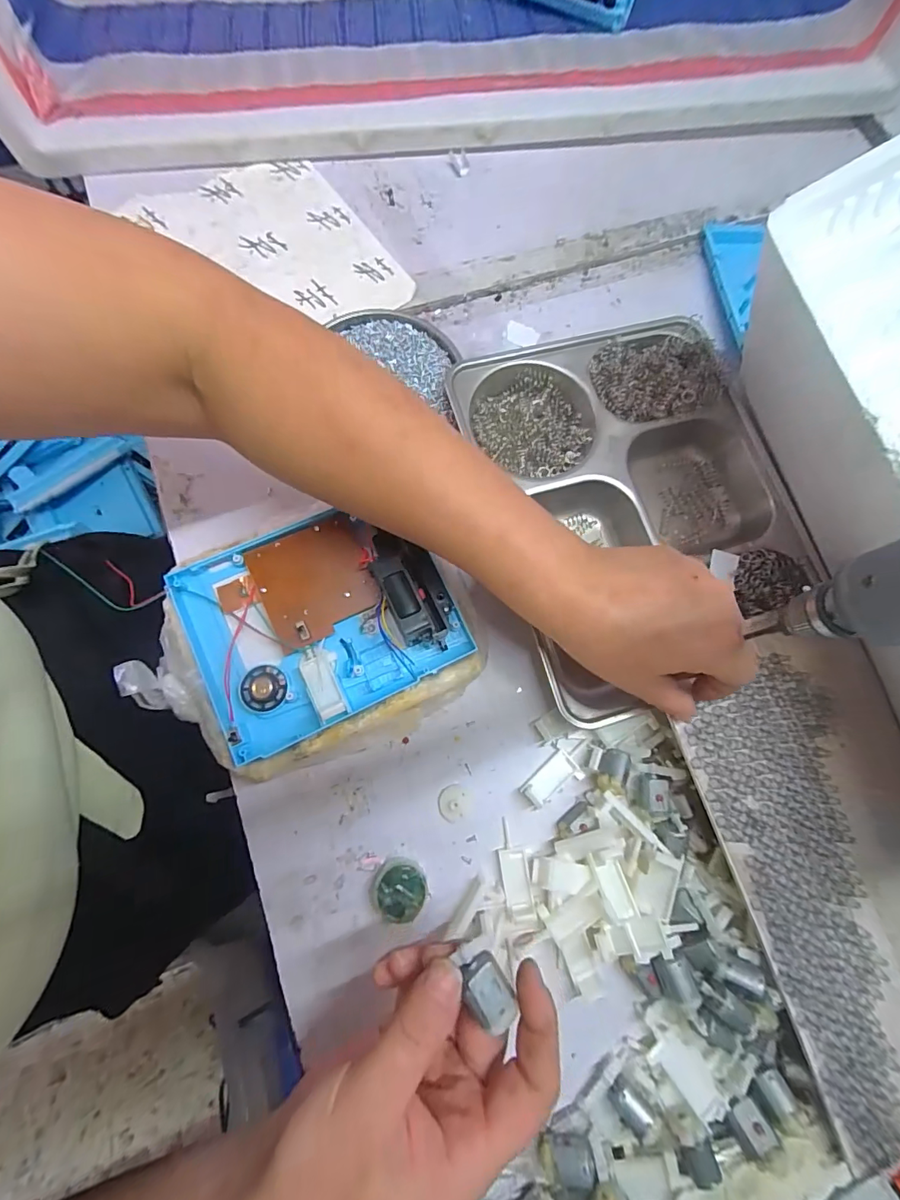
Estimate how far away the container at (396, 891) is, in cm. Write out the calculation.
Opposite edges: (399, 857), (399, 924)
Real size ≈ 4.3 cm
Apparent size = 924 − 857 = 67 px
Focal length ≈ 470 px
Distance = focal length × real size / apparent size = 470 × 4.3 / 67 = 30.2 cm
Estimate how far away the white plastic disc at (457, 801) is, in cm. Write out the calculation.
Opposite edges: (455, 783), (455, 822)
Real size ≈ 2.6 cm
Apparent size = 822 − 783 = 39 px
Distance = focal length × real size / apparent size = 470 × 2.6 / 39 = 31.3 cm
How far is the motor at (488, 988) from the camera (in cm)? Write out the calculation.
Opposite edges: (465, 961), (507, 1034)
Real size ≈ 3.7 cm
Apparent size = √((507 − 465)² + (1034 − 961)²) = 84 px
Distance = focal length × real size / apparent size = 470 × 3.7 / 84 = 20.7 cm
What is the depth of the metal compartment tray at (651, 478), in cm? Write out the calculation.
Opposite edges: (500, 356), (626, 718)
Real size ≈ 29.6 cm
Apparent size = √((626 − 500)² + (718 − 356)²) = 383 px
Distance = focal length × real size / apparent size = 470 × 29.6 / 383 = 36.3 cm
